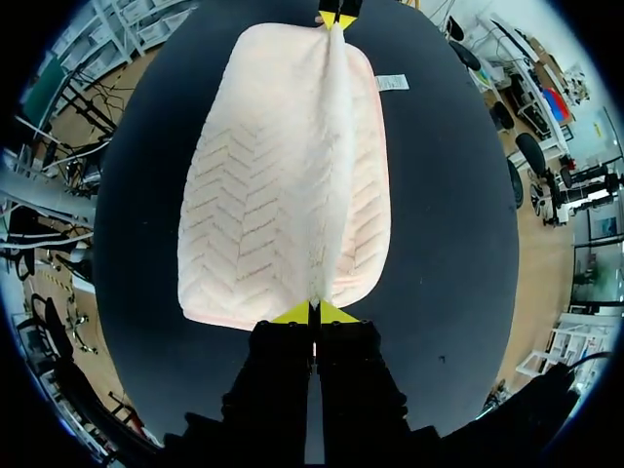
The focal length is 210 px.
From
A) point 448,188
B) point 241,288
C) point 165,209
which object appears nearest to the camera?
point 241,288

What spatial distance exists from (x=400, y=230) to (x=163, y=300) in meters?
0.27

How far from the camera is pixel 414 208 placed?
0.21 m

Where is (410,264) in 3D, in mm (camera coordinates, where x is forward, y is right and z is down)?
(202, 101, 35)

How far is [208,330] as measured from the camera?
0.574 feet

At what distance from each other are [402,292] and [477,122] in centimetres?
32.6

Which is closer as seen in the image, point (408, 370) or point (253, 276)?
point (253, 276)

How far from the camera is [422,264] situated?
7.99 inches

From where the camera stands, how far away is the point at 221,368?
0.17m

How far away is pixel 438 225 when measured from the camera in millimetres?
210

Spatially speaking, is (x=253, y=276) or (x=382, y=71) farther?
(x=382, y=71)

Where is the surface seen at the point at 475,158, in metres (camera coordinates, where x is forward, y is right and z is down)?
(0.229, 0.242, -0.111)

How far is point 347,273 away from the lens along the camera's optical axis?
17.1cm

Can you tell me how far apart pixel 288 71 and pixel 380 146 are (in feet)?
0.48

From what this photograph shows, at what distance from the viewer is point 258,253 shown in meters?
0.17

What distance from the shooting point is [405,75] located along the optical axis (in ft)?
0.77

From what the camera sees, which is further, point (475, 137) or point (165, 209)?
point (475, 137)

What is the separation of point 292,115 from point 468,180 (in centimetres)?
24.3

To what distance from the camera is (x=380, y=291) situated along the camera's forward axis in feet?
0.64

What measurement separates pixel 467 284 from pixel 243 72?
39.3 cm

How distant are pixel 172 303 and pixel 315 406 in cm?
19.7

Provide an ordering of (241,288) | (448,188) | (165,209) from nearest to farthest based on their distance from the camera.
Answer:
(241,288) → (165,209) → (448,188)

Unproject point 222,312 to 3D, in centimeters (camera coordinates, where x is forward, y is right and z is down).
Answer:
(15.4, -8.0, 6.9)
